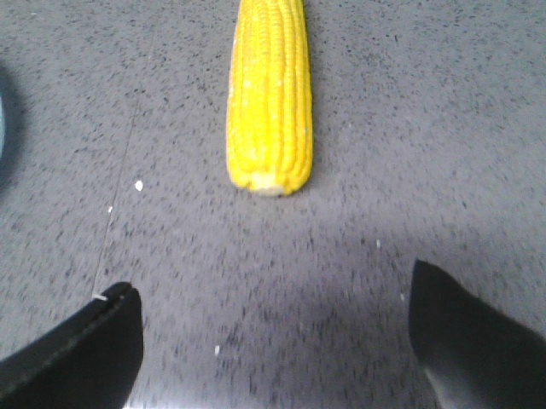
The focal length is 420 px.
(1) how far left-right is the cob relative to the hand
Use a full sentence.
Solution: The side-to-side move that centers the gripper on the cob is 4 mm to the left.
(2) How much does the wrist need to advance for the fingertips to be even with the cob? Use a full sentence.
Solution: Moving straight along its axis, the tool tip reaches the level of the cob after 133 mm.
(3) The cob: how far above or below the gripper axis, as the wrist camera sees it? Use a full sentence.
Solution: Viewed through the wrist-mounted camera, the cob is displaced vertically from the gripper's boresight by 26 mm up.
